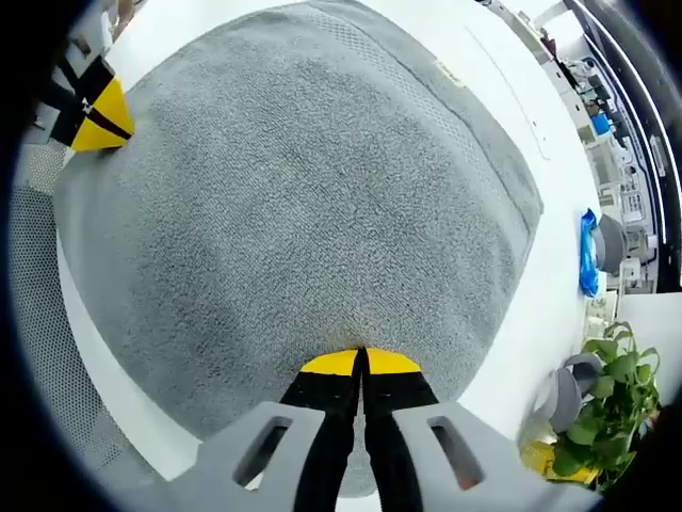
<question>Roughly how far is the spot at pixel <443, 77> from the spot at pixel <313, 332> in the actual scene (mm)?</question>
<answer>242 millimetres</answer>
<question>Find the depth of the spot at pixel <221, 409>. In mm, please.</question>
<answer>88 millimetres</answer>
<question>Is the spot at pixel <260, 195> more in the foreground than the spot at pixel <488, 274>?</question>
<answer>Yep</answer>
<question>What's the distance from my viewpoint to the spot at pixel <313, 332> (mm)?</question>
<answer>108 millimetres</answer>
